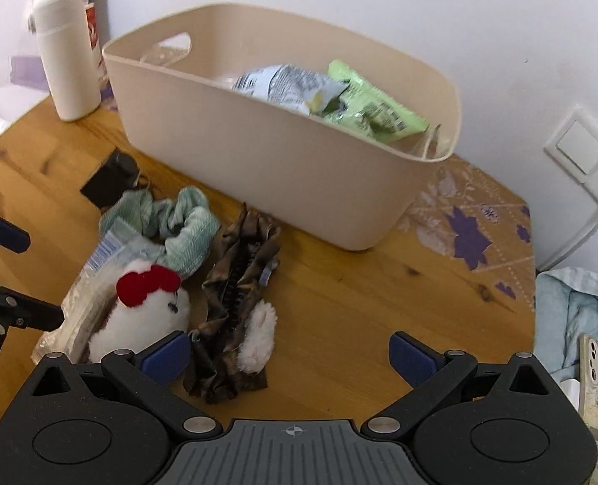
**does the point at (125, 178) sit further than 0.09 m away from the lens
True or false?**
true

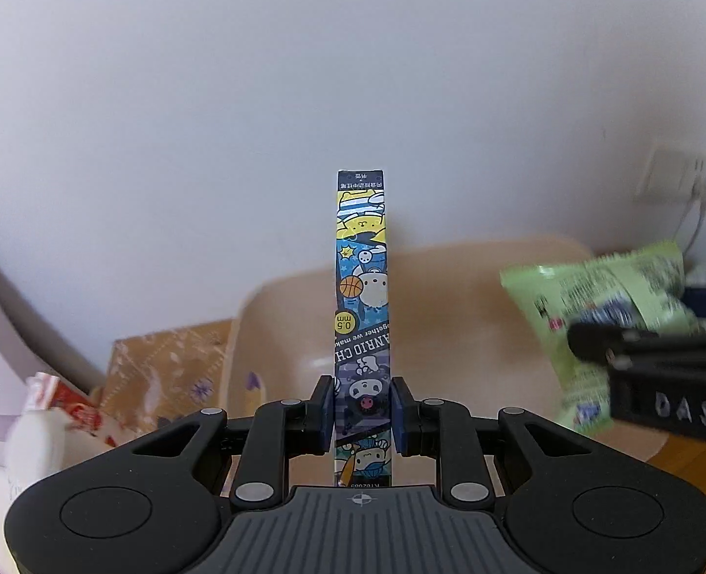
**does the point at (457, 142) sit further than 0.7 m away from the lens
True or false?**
false

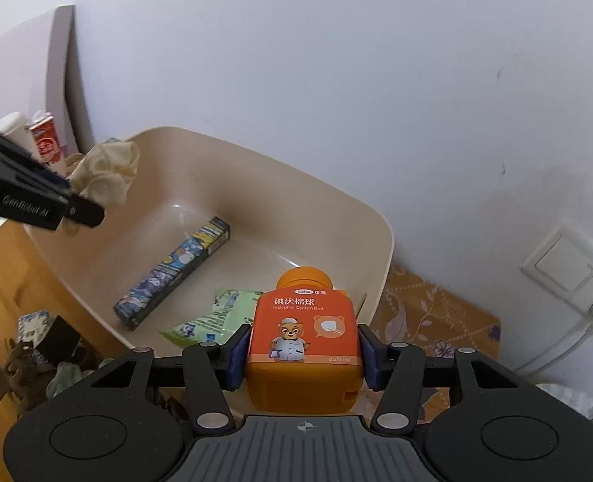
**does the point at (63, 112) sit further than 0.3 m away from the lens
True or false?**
true

